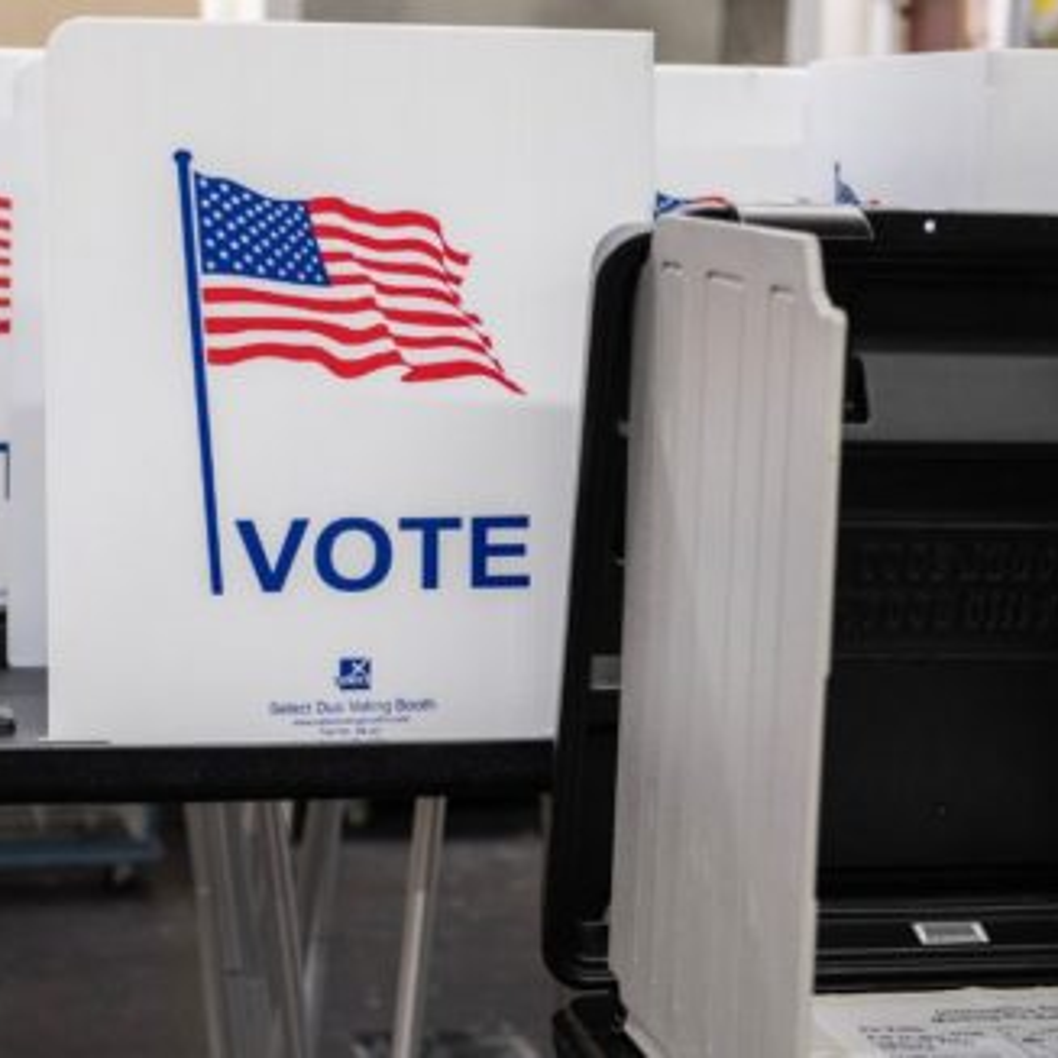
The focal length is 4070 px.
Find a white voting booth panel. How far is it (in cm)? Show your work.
Position in the image: (325, 370)
Endpoints: (260, 739), (376, 27)
Apparent size = √((376 − 260)² + (739 − 27)²) = 721 px
Actual size ≈ 52.2 cm
Distance from the camera = focal length × actual size ÷ apparent size = 4070 × 52.2 ÷ 721 = 294.7 cm
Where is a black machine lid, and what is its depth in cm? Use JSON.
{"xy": [1056, 600], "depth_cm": 279.5}
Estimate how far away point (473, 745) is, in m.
3.007
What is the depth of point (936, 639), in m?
2.787
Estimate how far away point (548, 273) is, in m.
2.995
